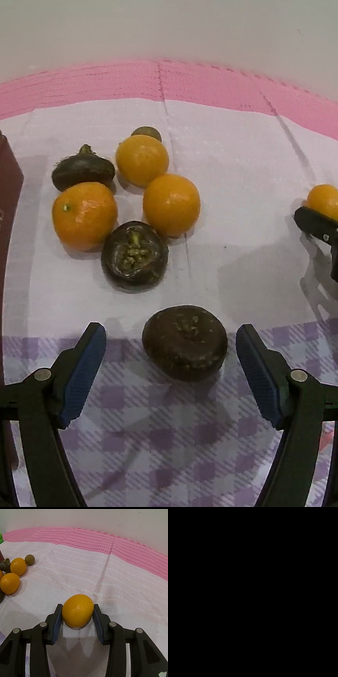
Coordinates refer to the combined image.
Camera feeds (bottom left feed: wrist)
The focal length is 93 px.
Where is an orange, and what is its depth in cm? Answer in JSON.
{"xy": [77, 610], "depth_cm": 9.6}
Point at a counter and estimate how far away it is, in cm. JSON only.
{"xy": [123, 586], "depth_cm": 14.8}
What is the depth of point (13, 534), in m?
0.369
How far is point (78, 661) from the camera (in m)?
0.081
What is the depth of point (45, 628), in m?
0.072
